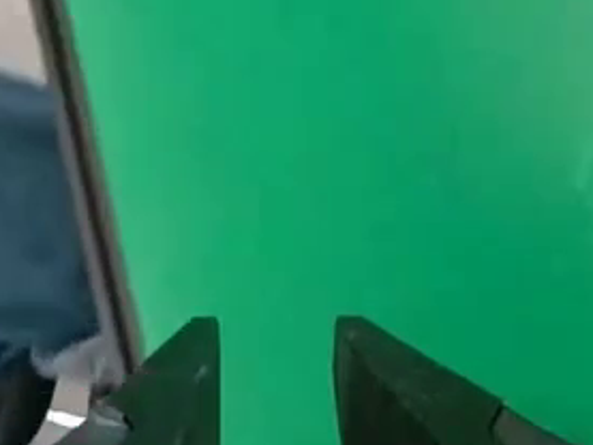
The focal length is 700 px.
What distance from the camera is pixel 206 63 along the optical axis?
0.911ft

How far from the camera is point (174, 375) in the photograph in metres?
0.081

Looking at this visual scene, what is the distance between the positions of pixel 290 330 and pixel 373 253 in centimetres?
4.3

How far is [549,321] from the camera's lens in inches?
9.03

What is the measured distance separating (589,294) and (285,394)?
110 millimetres

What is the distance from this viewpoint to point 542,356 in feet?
0.754

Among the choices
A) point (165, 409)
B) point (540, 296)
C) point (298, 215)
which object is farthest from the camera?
point (298, 215)

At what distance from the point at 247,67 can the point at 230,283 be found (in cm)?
8.4

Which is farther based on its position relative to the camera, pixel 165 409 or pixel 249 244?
pixel 249 244

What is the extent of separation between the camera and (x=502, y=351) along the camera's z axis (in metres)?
0.235

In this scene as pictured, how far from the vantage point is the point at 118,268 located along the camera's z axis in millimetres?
292

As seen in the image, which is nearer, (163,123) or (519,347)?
(519,347)

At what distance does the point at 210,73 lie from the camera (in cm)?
27.7

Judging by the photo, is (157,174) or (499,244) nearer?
(499,244)

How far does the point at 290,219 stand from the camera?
26.3 centimetres

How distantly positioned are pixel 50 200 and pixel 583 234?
325 millimetres

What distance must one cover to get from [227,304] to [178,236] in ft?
0.115

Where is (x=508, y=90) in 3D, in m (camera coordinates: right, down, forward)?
(0.068, -0.043, 0.235)

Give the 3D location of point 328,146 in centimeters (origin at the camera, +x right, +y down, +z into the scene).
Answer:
(1.1, -2.8, 25.8)

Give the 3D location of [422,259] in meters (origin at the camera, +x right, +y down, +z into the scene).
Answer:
(0.042, 0.013, 0.245)

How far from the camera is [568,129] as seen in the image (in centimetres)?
22.8

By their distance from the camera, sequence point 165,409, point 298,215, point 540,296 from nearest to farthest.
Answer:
1. point 165,409
2. point 540,296
3. point 298,215
